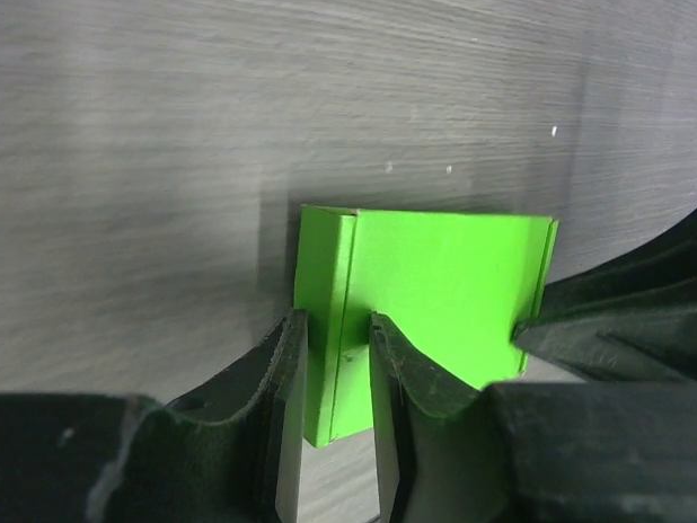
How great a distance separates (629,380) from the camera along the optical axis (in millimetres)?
195

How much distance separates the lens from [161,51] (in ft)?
0.385

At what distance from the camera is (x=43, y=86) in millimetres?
105

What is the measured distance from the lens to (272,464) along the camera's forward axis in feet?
0.235

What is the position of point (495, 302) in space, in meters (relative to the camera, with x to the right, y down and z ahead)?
(0.064, 0.018, 0.191)

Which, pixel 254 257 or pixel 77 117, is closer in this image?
pixel 77 117

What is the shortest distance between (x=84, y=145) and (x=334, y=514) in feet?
0.603

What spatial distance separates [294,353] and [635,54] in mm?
282

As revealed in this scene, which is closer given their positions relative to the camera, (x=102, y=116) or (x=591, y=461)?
(x=591, y=461)

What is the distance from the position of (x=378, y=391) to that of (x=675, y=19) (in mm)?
322

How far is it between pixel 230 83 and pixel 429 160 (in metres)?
0.088

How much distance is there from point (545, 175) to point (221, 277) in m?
0.181

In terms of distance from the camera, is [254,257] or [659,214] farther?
[659,214]

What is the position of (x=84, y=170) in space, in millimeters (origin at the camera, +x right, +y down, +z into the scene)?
(-68, -23, 113)

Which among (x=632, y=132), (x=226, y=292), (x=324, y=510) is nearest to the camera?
(x=226, y=292)

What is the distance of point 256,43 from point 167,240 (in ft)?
0.211

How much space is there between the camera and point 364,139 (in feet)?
0.534

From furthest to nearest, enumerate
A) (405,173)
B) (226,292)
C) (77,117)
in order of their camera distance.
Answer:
(405,173) > (226,292) > (77,117)

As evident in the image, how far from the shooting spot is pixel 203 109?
12.7 cm

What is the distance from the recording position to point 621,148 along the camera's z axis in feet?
0.919

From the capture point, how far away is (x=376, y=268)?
144mm

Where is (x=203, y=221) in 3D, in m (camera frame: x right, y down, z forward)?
(-0.044, -0.012, 0.135)

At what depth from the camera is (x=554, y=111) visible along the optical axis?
22.7 centimetres
